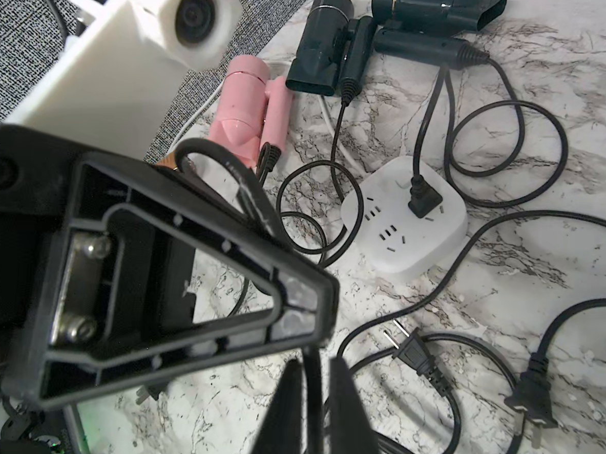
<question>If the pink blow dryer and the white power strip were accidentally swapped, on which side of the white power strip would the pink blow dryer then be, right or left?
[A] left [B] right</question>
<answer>B</answer>
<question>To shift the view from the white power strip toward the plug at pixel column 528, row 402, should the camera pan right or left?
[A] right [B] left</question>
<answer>A</answer>
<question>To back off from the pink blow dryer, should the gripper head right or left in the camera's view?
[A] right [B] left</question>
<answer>A</answer>
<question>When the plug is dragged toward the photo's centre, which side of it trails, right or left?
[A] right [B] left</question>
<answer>A</answer>
